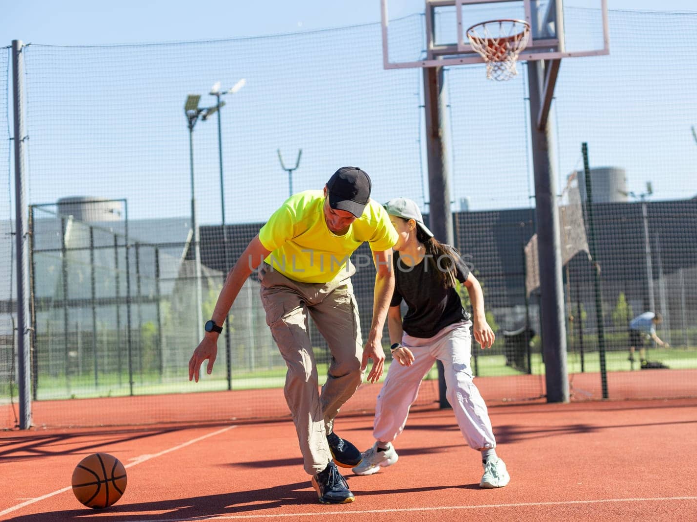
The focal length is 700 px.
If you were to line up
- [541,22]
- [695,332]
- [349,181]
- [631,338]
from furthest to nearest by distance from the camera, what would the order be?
[695,332]
[631,338]
[541,22]
[349,181]

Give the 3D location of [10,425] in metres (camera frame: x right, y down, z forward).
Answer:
(-4.72, 2.29, 9.79)

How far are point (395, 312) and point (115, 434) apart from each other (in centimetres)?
550

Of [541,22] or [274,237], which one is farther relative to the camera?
[541,22]

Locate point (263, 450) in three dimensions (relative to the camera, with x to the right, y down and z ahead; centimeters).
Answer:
(-81, 182, 669)

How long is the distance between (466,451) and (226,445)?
2.61m

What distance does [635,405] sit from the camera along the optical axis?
9.23 meters

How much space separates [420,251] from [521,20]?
5031 millimetres

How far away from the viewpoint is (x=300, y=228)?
399cm

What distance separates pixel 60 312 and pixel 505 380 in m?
9.64

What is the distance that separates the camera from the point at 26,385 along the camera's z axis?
31.4 ft

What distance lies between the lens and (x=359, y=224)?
4.13 meters

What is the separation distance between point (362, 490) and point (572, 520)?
1.44m

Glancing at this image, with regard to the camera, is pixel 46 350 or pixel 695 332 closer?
pixel 46 350

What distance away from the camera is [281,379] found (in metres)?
17.5

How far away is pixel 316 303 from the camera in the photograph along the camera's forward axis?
4520 millimetres

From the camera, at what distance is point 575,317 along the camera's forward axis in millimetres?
23708

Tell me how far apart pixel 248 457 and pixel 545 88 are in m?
6.09

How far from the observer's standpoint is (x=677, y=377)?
13796 millimetres

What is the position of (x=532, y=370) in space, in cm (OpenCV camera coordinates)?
(452, 268, 1706)

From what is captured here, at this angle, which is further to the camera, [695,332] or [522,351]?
[695,332]

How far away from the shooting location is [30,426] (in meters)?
9.70

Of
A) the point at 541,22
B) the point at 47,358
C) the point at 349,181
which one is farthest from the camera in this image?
the point at 47,358
